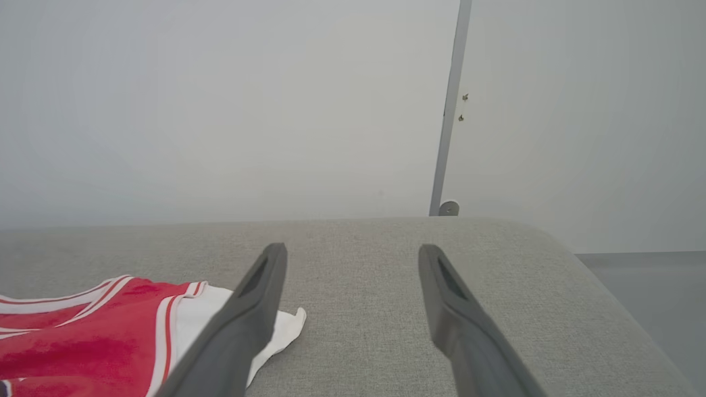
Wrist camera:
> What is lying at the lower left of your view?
It is a piece of red and white fabric that looks like a garment.
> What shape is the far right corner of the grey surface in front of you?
Rounded
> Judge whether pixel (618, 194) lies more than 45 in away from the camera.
No
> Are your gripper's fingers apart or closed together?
Apart
